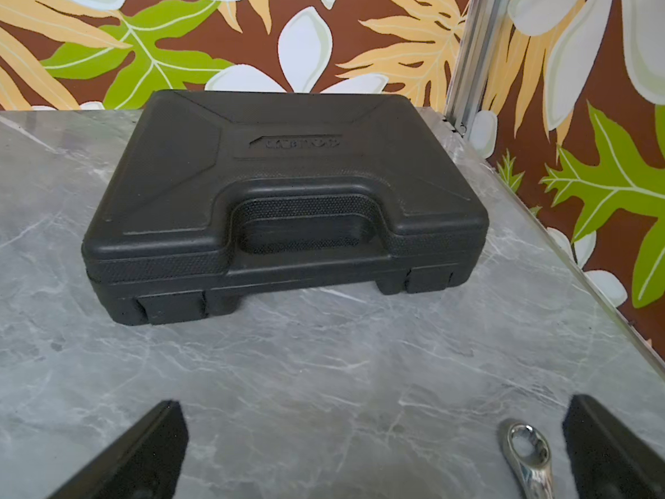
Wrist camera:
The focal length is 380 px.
Which direction and how far sideways to align the fingertips with the chrome wrench at pixel (532, 465)? Use cm.
Right by 8.2 cm

Please check if the fingers are aligned to the black plastic case at pixel (283, 198) within 4 cm. (yes/no)
No

I need the approach-axis distance from the fingertips to the black plastic case at pixel (283, 198). Use cm.
Roughly 15.1 cm

